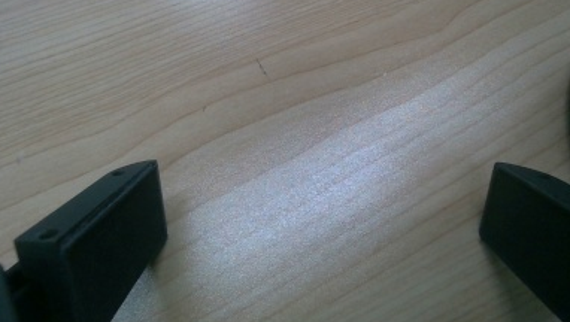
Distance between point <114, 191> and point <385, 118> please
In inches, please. 3.5
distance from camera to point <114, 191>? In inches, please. 2.7
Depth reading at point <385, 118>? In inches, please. 4.6
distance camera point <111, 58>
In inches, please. 5.2
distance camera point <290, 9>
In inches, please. 5.5
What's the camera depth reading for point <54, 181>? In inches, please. 4.4
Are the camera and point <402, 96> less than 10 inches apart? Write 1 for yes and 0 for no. 1
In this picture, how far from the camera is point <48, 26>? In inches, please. 5.5
